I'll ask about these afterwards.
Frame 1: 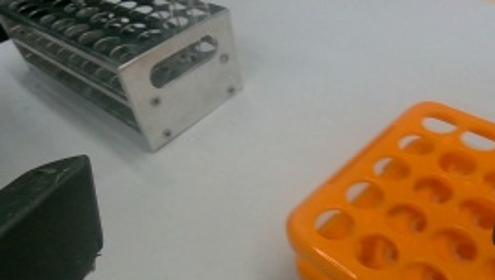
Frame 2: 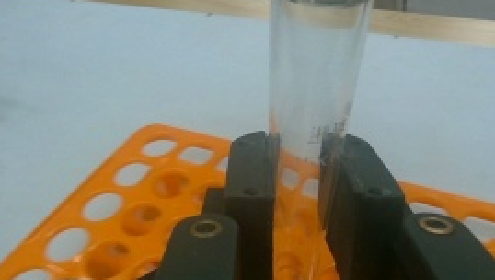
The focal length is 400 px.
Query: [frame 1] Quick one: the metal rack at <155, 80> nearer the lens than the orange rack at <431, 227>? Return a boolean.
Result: False
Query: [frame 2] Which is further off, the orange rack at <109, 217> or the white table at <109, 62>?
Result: That would be the white table.
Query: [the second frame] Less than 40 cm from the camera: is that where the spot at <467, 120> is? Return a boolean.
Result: True
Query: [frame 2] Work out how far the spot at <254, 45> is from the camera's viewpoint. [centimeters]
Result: 39.0 cm from the camera.
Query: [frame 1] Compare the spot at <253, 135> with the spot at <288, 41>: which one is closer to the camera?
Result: Pretty sure it's the spot at <253, 135>.
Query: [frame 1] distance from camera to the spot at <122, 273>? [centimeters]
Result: That's 23.6 cm.
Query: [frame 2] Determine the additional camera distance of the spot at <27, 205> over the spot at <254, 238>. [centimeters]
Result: Around 17.9 cm deeper.
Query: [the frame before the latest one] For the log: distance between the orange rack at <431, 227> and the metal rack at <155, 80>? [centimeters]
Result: 21.5 cm
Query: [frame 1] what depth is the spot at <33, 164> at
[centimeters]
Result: Roughly 33.0 cm.
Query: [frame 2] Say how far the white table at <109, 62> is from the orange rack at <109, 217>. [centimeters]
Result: The distance is about 25.3 cm.
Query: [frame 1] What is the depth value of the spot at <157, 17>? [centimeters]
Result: It's roughly 32.1 cm from the lens.
